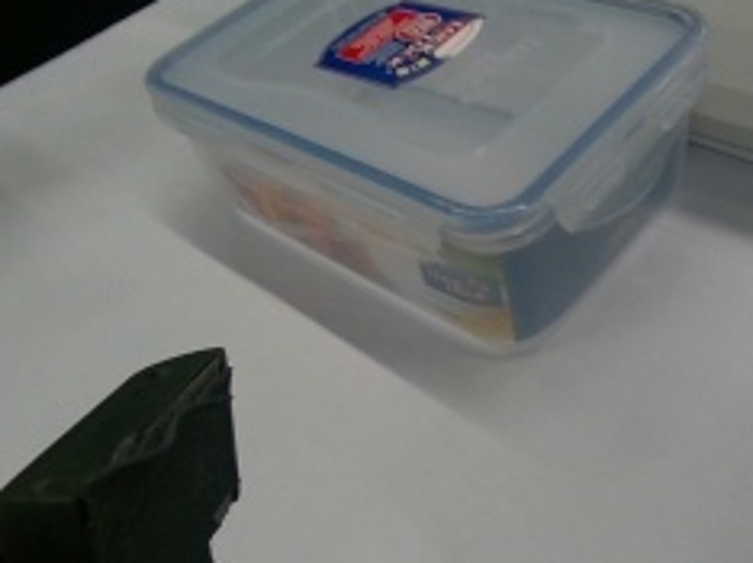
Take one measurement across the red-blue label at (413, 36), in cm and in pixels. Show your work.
True size ≈ 5.1 cm
Edge pixels: (341, 73), (462, 13)
Size in pixels = sqrt((462 - 341)^2 + (73 - 13)^2) = 135 px
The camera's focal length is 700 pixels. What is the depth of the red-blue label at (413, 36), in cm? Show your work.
Distance = focal length * true size / size in pixels = 700 * 5.1 / 135 = 26.4 cm
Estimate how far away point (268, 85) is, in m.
0.26
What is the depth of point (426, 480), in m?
0.22
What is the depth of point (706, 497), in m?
0.20
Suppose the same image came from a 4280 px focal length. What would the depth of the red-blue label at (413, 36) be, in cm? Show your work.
Distance = focal length * true size / size in pixels = 4280 * 5.1 / 135 = 161.7 cm
